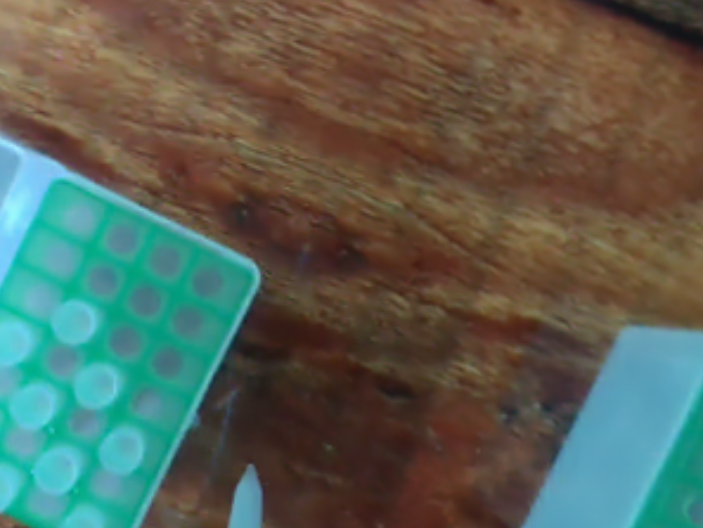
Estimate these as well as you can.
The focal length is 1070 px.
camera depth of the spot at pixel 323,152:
52.3 centimeters.
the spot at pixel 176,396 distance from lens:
38.9 centimeters.
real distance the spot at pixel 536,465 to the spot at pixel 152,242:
24.3 centimeters.
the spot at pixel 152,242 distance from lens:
38.6 centimeters.
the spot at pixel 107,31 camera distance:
51.6 centimeters.
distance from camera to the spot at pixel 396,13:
52.4 centimeters.
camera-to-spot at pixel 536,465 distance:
53.1 centimeters.
